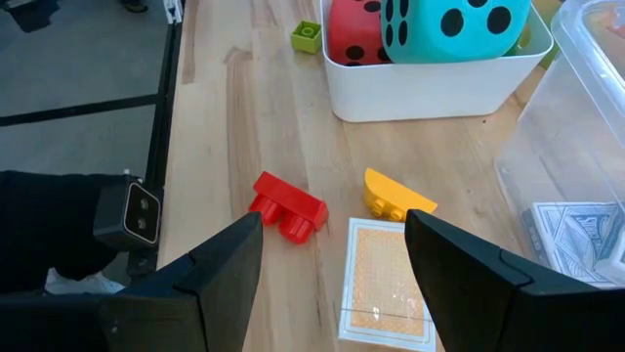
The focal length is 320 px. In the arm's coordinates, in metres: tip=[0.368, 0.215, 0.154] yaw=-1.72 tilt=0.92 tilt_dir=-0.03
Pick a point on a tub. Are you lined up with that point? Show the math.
Tub: at (430, 93)
Spot straight below the gripper: (354, 302)
Gap right in the picture ≈ 0.081 m
Gap up in the picture ≈ 0.175 m
Picture right, in the arm's axes = (cos(yaw), sin(yaw)) = (cos(-1.72), sin(-1.72)) = (-0.149, -0.989)
Picture up, in the arm's axes = (-sin(yaw), cos(yaw)) = (0.989, -0.149)
Move = gap right · picture right + gap up · picture up = 0.081 · (-0.149, -0.989) + 0.175 · (0.989, -0.149) = (0.161, -0.106) m
Goal = tip + move = (0.368, 0.215) + (0.161, -0.106) = (0.529, 0.109) m
Distance to move = √(0.161² + (-0.106)²) = 0.193 m
Lined up (within 0.02 m)? 0.193 ≥ 0.02, so no
